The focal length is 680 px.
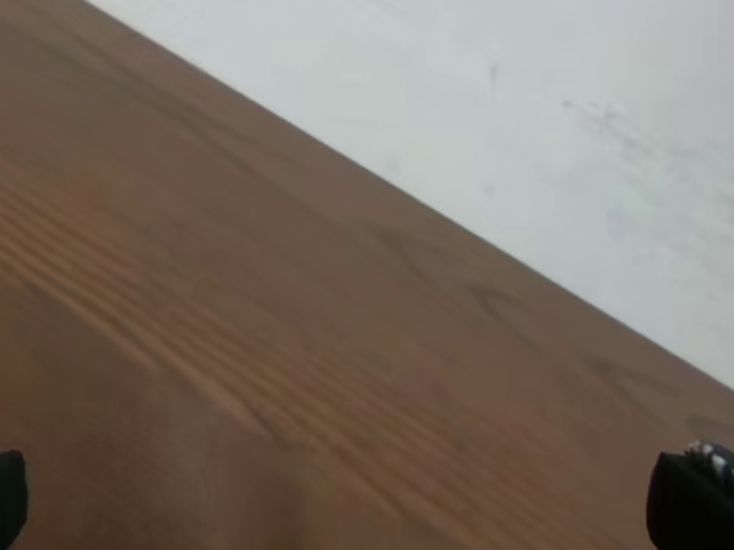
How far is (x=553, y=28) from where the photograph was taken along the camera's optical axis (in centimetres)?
53.5

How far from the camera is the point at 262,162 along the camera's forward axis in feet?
1.76

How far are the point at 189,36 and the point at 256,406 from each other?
40.2cm

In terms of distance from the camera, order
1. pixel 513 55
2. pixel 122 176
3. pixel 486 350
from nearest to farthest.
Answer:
pixel 122 176
pixel 486 350
pixel 513 55

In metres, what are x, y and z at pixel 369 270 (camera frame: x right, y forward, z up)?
(0.001, 0.487, 0.004)

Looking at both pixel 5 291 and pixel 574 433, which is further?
pixel 574 433

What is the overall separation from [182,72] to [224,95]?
4.2 cm

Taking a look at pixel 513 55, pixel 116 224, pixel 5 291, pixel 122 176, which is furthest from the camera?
pixel 513 55

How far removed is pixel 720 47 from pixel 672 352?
270mm

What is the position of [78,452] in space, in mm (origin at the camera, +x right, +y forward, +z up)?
(-116, 272, -71)

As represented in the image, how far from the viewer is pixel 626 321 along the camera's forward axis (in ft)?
2.06

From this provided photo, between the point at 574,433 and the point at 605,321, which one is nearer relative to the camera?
the point at 574,433

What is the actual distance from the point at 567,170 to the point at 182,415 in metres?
0.40

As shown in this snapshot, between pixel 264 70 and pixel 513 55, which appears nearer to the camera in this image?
pixel 513 55

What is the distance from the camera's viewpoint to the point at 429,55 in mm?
564

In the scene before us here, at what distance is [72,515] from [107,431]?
4.1 cm

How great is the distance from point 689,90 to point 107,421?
19.09 inches

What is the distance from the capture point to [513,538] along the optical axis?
0.35m

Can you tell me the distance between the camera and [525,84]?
0.56m

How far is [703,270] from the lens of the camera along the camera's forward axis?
1.942ft

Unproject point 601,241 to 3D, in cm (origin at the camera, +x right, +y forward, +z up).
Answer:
(20.4, 60.0, 3.0)

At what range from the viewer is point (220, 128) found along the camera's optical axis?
1.791 feet

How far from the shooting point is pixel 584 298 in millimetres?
627
